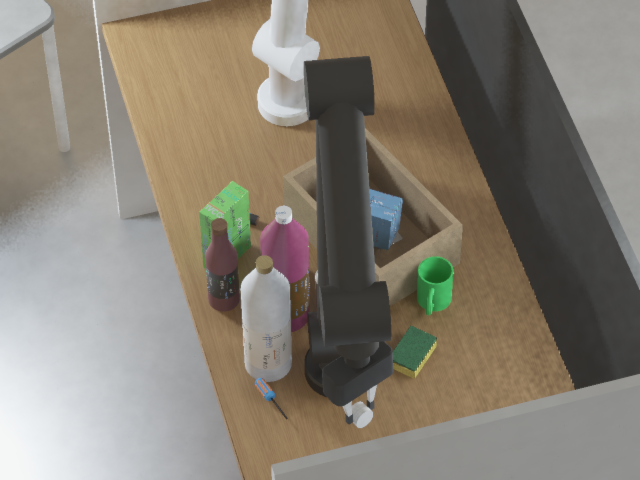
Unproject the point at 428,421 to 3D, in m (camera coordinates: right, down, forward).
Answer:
(0.199, 0.332, 4.221)

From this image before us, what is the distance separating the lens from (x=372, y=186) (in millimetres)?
4554

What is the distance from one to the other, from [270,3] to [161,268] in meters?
0.741

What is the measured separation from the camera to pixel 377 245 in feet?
14.518

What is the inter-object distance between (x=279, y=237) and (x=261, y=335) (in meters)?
0.180

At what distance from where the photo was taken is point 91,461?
4.953m

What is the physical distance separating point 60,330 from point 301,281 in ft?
3.556

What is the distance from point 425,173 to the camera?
4.578 meters

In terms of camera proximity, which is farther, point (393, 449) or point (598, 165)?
point (598, 165)

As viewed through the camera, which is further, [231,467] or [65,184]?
[65,184]

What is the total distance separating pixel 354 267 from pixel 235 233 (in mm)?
832

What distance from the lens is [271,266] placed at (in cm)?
405.4

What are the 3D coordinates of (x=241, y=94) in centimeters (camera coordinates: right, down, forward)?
(-16.0, -29.7, 470.7)

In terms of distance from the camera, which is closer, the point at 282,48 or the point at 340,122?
the point at 340,122

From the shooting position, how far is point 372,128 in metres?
4.650

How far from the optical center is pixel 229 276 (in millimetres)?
4293

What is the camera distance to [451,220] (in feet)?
14.282
